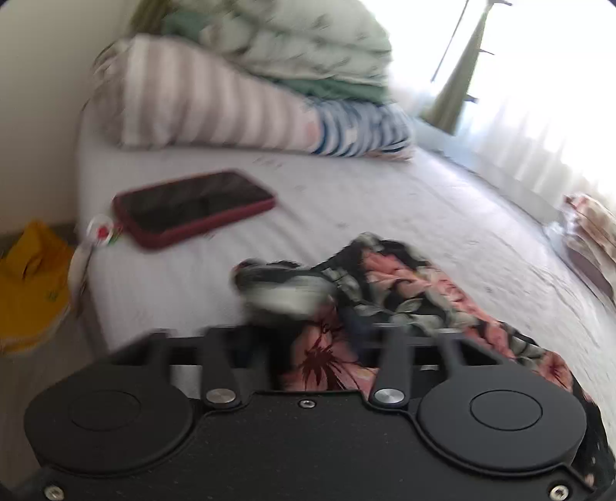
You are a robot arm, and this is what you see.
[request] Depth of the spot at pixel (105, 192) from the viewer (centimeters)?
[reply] 22.6 centimeters from the camera.
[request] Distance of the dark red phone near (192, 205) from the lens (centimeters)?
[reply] About 24.0 centimeters from the camera.
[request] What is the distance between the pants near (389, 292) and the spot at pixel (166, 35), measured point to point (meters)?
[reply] That's roughly 0.656 meters.
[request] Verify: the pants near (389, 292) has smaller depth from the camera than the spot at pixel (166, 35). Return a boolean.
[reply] True
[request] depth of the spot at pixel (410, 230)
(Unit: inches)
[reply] I'd say 15.5 inches.
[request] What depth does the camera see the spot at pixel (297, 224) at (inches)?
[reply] 11.5 inches.
